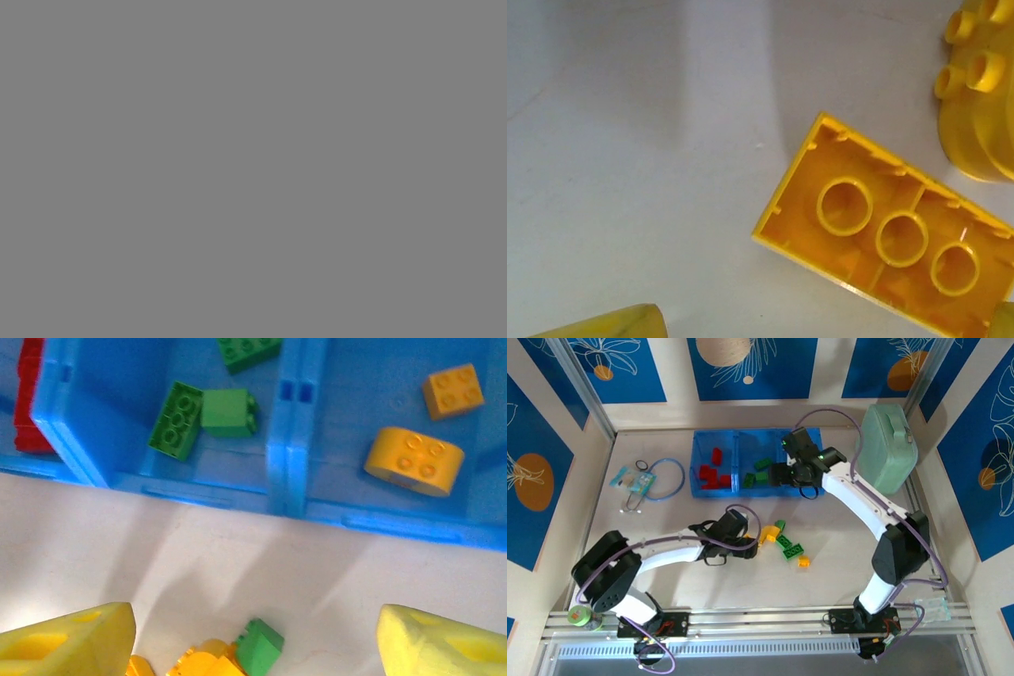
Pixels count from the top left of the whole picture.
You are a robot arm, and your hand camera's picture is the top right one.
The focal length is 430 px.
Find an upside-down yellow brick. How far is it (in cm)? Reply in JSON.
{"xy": [896, 234], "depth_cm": 10.4}
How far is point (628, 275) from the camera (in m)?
0.108
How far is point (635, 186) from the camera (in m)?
0.108
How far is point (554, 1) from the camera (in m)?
0.104
